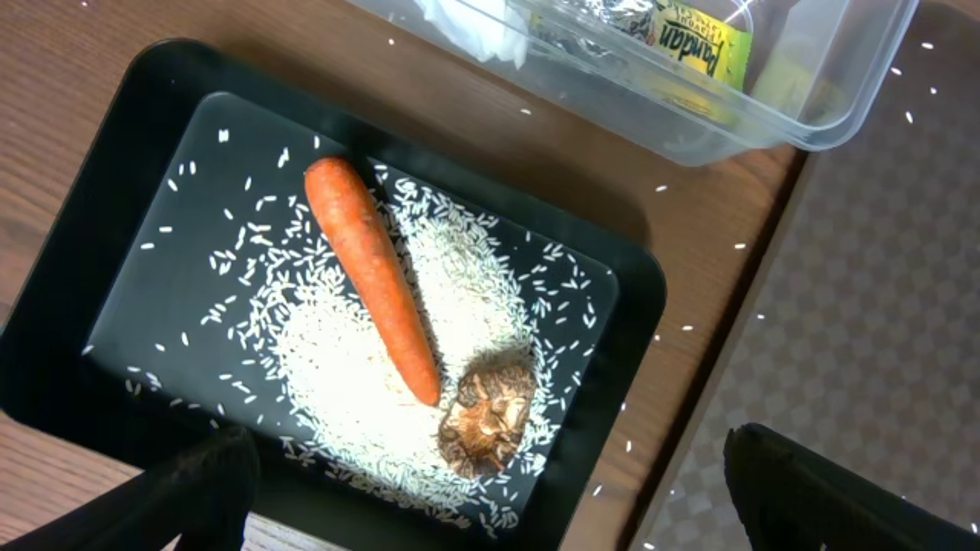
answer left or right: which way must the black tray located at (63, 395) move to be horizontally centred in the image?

Right

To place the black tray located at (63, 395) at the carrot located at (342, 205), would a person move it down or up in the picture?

Up

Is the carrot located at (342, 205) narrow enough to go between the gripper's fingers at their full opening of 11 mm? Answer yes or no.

No

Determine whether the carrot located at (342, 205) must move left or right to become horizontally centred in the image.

Right

